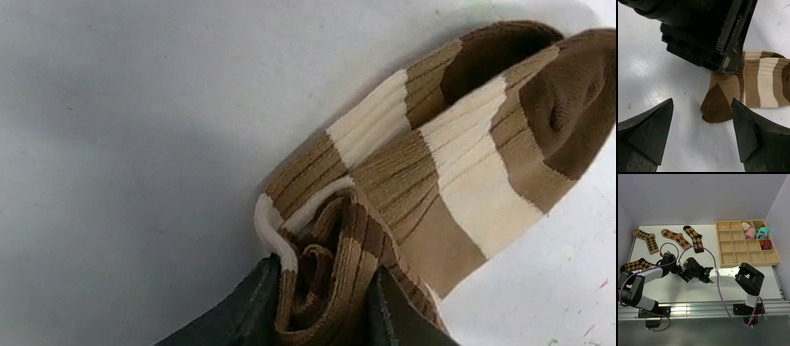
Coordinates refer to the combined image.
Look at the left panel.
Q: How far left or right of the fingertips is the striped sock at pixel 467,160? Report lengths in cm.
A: Best guess: 4.0 centimetres right.
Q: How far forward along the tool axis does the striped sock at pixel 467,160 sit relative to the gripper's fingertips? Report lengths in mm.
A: About 36 millimetres along the axis.
